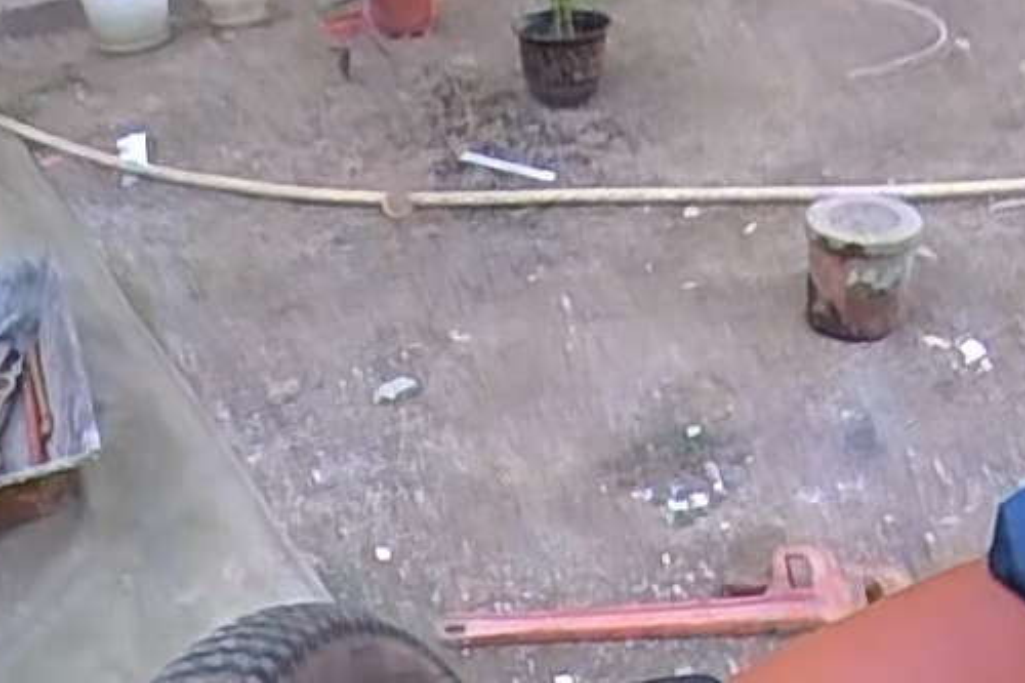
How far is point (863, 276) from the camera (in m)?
1.323
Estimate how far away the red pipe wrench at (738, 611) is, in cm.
104.2
